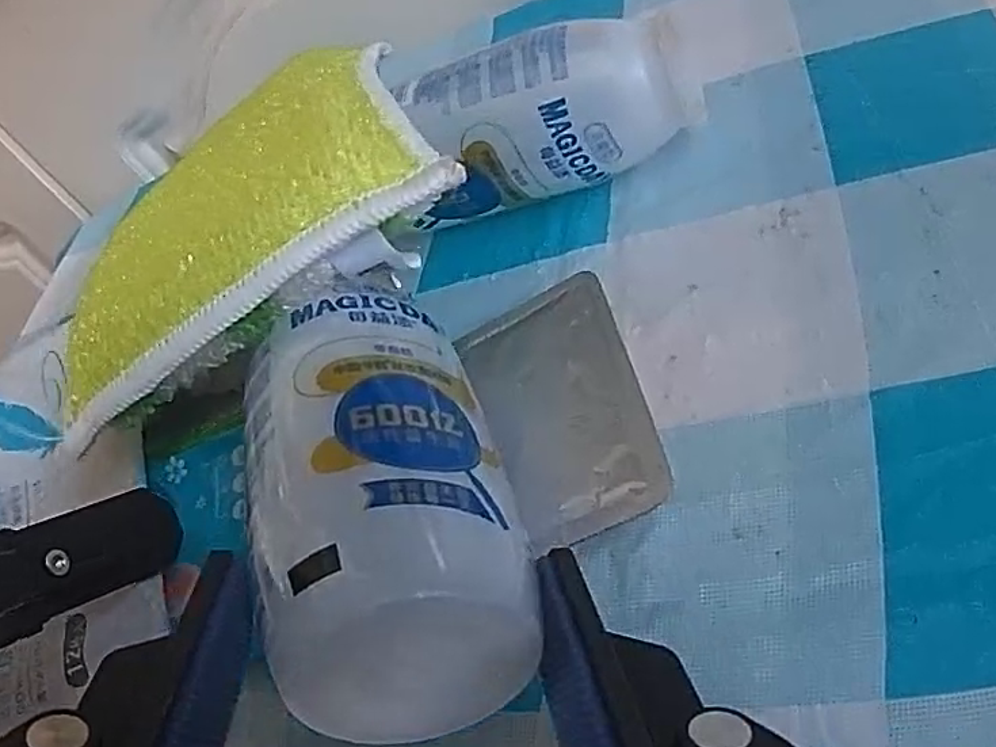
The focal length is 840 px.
The true width of the white plastic bottle at [392, 559] is 3.7 cm.
